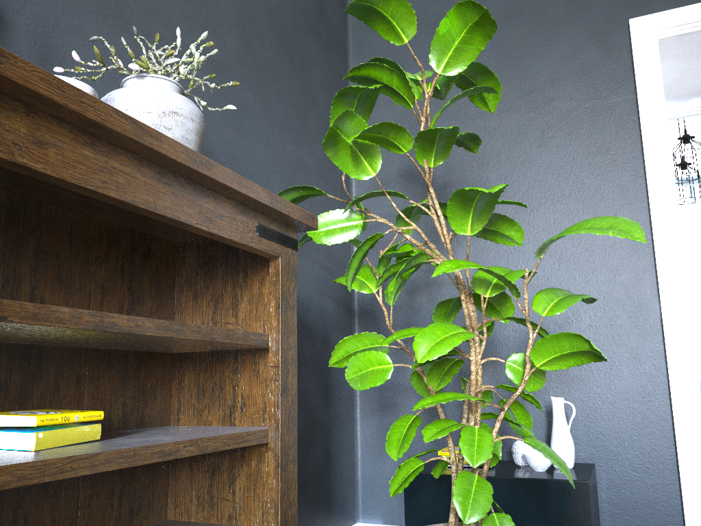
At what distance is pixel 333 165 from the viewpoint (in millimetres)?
2961

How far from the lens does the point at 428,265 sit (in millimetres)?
2910

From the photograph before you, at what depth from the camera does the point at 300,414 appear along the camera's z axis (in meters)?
2.44

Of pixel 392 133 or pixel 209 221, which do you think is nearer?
pixel 209 221

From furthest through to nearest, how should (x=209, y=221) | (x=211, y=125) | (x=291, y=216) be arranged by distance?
1. (x=211, y=125)
2. (x=291, y=216)
3. (x=209, y=221)

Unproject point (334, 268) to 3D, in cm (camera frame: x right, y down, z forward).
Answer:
(-8, -2, 286)

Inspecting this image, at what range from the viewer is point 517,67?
2885 millimetres

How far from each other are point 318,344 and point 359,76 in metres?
1.19

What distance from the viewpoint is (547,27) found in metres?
2.86

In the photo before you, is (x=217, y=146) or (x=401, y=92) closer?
(x=401, y=92)

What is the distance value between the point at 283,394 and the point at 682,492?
1736mm

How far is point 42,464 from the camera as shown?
0.90m

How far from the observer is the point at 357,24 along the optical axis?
3290 millimetres

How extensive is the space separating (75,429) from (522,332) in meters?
2.01

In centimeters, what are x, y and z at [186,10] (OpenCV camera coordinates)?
(-54, -85, 198)

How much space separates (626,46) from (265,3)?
5.22ft

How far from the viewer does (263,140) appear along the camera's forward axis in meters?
2.36

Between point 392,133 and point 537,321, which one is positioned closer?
point 392,133

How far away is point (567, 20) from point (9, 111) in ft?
8.66

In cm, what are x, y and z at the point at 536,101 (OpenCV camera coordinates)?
(86, -80, 282)

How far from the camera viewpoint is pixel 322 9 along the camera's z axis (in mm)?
3009

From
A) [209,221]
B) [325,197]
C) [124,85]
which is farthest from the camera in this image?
[325,197]

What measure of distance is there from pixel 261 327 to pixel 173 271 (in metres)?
0.34
